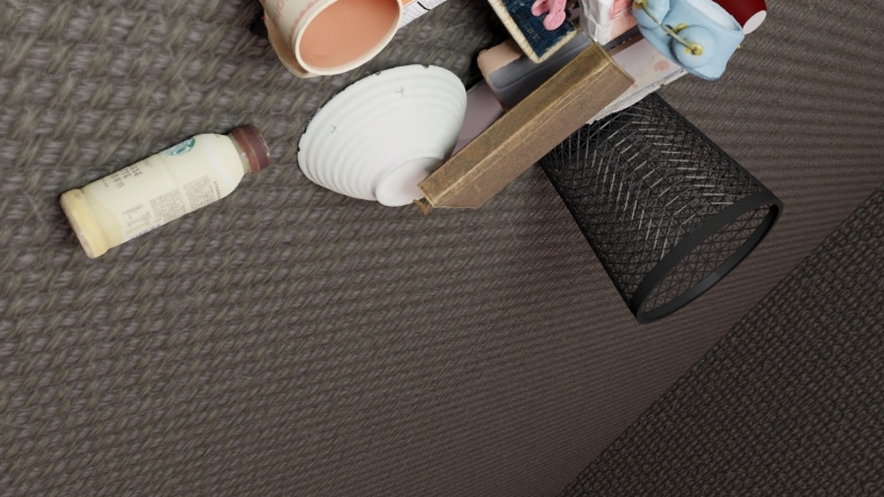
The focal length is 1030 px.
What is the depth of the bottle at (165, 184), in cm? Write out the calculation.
Opposite edges: (72, 229), (264, 139)
Real size ≈ 17.2 cm
Apparent size = √((264 - 72)² + (229 - 139)²) = 212 px
Distance from the camera = focal length × real size / apparent size = 1030 × 17.2 / 212 = 83.6 cm
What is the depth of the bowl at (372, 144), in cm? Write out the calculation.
Opposite edges: (300, 137), (457, 137)
Real size ≈ 15.1 cm
Apparent size = 457 - 300 = 157 px
Distance from the camera = focal length × real size / apparent size = 1030 × 15.1 / 157 = 99.1 cm
